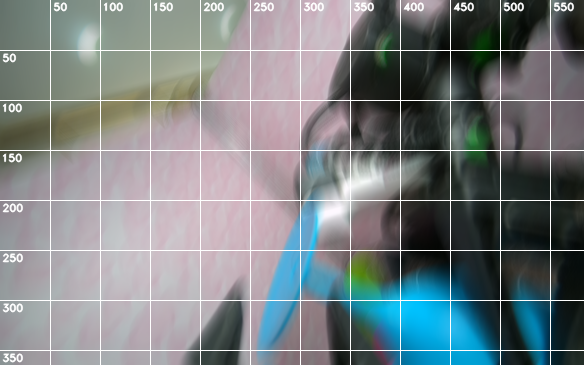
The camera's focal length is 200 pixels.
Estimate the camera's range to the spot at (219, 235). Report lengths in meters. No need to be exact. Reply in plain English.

Seen from the camera, the spot at (219, 235) lies at a depth of 0.66 metres.

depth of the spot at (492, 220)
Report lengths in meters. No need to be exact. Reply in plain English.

In camera coordinates, the spot at (492, 220) has a depth of 0.09 metres.

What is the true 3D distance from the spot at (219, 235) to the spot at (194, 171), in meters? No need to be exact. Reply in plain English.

The spot at (219, 235) and the spot at (194, 171) are 0.23 metres apart.

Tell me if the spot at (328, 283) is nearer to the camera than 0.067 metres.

no

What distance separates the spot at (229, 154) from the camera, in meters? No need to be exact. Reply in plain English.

In this image, the depth of the spot at (229, 154) is roughly 0.86 metres.

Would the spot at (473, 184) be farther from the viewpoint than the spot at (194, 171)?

no

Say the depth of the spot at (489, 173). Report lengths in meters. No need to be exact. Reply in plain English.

The z-distance from the camera to the spot at (489, 173) is 0.10 metres.

